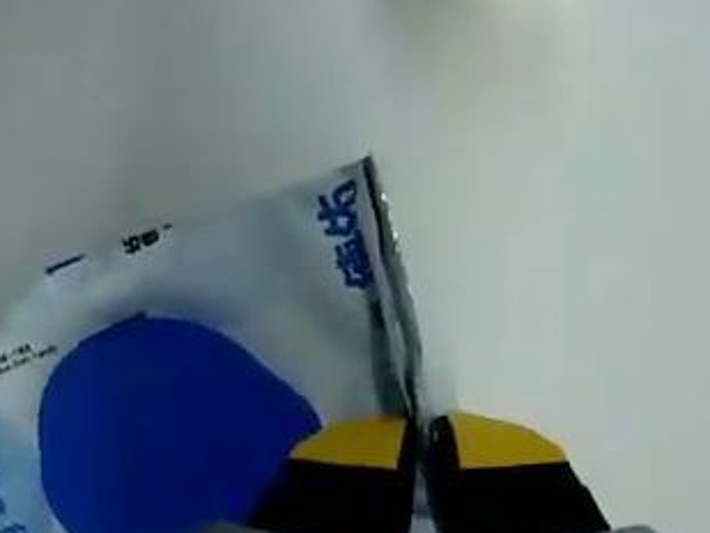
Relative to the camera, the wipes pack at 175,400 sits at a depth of 0.131 m.
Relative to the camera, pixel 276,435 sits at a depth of 0.128 m.
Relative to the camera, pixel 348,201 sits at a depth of 0.149 m.
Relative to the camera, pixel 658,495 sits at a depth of 0.124 m.
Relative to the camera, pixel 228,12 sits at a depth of 0.173 m.
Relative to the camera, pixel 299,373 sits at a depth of 0.139 m.
